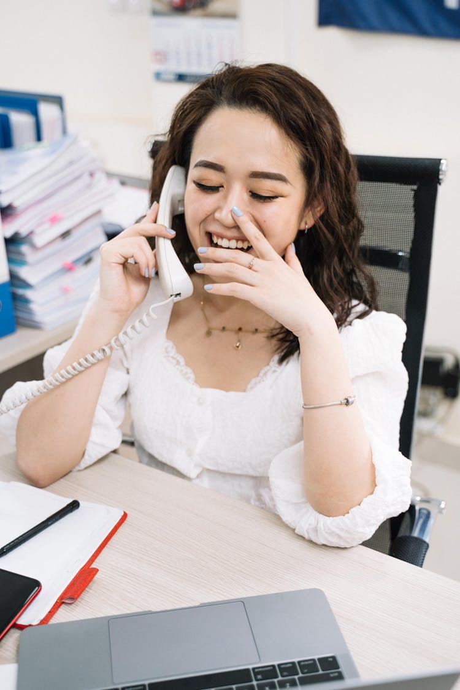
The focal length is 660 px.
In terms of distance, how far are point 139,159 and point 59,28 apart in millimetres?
802

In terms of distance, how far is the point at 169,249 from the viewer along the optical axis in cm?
114

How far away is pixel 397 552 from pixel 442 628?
28 cm

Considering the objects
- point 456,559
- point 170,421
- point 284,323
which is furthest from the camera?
point 456,559

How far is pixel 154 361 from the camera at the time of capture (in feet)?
3.85

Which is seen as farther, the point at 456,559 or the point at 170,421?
the point at 456,559

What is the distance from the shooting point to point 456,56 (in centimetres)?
204

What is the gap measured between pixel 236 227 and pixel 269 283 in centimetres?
13

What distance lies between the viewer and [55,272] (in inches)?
62.0

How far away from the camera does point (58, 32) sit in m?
3.10

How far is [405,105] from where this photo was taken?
2.16 meters

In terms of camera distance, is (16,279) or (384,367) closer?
(384,367)

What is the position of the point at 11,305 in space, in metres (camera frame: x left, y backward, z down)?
(0.49, -1.49, -0.09)

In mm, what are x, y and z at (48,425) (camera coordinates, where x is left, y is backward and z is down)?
(292, -1063, 130)

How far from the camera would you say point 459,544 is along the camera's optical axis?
7.06 ft

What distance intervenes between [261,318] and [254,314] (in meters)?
0.02

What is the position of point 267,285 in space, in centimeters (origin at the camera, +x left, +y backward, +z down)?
(-5, -97, -9)

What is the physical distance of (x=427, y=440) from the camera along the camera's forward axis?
8.20 feet

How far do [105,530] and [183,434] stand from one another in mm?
265

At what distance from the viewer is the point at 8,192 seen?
4.65 ft

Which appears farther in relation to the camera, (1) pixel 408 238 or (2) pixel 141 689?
(1) pixel 408 238

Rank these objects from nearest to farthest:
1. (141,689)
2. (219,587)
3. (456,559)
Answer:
1. (141,689)
2. (219,587)
3. (456,559)
